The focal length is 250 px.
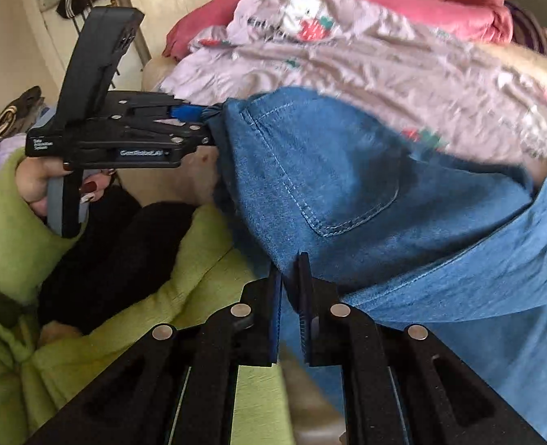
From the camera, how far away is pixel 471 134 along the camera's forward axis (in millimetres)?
197

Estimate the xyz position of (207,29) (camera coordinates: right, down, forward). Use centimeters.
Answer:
(-15.2, -41.5, 41.3)

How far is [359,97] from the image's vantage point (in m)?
0.273

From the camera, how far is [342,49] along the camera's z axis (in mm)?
371

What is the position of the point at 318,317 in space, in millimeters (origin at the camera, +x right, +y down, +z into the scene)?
(14, 31, 77)

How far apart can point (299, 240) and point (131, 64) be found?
262.9cm

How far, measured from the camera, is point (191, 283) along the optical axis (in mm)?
149

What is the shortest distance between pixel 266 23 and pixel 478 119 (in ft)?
1.551

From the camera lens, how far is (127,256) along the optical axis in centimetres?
19.1

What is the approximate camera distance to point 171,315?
0.151 metres

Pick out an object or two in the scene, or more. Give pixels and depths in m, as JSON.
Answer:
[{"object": "pants", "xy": [367, 186], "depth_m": 0.147}]

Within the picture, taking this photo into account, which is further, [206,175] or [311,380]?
[206,175]

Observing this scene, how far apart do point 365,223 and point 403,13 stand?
0.695m

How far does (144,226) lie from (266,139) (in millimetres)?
145

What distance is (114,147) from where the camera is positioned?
0.417 feet

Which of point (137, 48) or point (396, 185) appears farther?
point (137, 48)

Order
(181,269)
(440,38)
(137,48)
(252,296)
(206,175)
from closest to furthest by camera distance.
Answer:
(252,296), (181,269), (206,175), (440,38), (137,48)

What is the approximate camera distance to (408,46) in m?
0.344
